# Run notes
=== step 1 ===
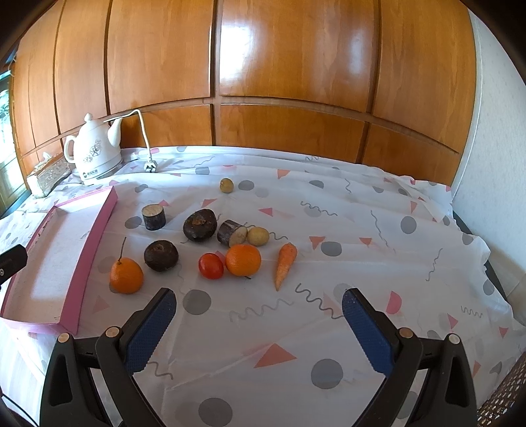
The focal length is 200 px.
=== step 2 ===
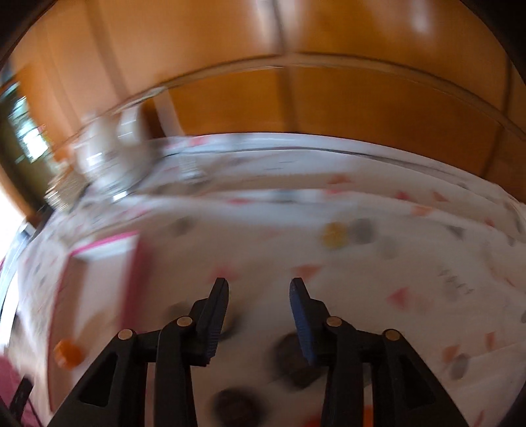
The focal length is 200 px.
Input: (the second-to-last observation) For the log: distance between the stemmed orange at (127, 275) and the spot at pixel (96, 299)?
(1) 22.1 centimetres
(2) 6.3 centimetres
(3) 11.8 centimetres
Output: (2) 6.3 centimetres
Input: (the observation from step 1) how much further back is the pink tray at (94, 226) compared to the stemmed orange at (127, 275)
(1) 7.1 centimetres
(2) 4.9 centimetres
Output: (2) 4.9 centimetres
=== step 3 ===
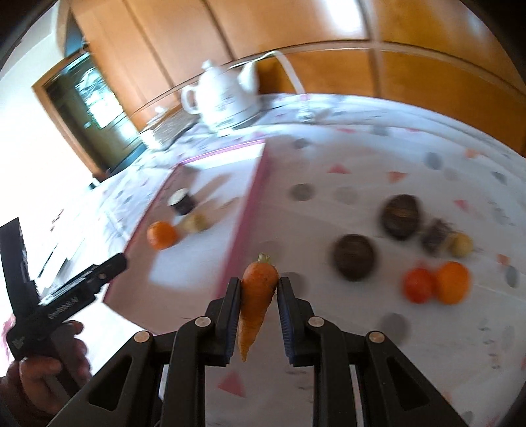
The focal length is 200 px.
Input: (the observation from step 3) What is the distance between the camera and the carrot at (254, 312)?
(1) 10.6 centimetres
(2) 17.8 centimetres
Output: (1) 10.6 centimetres
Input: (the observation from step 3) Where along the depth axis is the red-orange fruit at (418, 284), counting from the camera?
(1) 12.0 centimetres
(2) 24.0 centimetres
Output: (1) 12.0 centimetres
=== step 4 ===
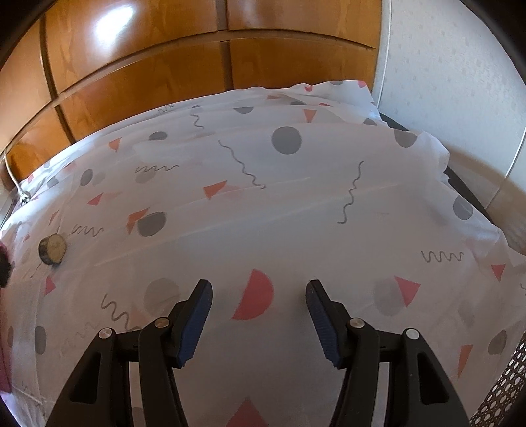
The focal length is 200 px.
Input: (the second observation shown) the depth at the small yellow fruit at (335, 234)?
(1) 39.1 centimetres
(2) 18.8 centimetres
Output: (2) 18.8 centimetres
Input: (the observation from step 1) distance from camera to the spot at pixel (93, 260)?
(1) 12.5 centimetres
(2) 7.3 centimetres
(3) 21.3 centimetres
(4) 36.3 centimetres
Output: (3) 21.3 centimetres
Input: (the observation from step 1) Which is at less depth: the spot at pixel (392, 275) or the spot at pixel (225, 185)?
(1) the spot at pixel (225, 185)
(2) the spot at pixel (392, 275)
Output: (2) the spot at pixel (392, 275)
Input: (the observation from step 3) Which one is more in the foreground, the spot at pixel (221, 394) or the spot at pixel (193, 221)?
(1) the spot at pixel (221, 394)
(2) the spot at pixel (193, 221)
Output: (1) the spot at pixel (221, 394)
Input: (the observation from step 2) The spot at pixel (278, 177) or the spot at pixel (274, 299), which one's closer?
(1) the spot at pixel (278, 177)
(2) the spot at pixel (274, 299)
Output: (2) the spot at pixel (274, 299)
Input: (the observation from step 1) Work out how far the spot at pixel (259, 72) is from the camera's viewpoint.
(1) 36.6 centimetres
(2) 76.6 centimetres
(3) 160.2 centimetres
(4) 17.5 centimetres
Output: (1) 36.6 centimetres
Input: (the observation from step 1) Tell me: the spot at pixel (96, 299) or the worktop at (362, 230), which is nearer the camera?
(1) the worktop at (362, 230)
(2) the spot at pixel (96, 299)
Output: (2) the spot at pixel (96, 299)
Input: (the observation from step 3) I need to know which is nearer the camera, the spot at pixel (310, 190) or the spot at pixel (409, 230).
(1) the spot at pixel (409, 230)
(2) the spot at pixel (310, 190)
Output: (1) the spot at pixel (409, 230)
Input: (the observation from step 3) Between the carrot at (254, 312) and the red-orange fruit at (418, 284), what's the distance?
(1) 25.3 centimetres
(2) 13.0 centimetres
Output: (2) 13.0 centimetres
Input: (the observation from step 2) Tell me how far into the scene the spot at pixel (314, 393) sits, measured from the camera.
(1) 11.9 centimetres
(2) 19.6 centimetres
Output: (1) 11.9 centimetres
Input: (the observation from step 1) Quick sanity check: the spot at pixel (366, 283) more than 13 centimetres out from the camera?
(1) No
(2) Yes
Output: (2) Yes
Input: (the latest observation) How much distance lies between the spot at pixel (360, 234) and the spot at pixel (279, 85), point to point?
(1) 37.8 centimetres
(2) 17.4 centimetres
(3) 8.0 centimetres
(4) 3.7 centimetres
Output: (1) 37.8 centimetres
